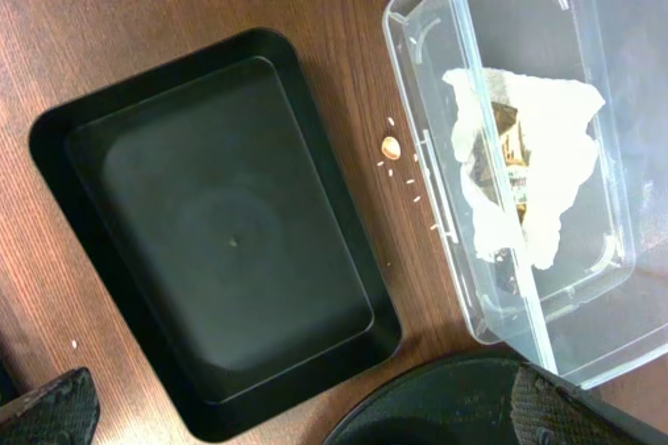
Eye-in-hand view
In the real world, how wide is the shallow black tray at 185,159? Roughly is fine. approximately 0.20 meters
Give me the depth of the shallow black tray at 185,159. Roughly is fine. approximately 0.33 meters
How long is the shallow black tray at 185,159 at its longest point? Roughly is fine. approximately 0.28 meters
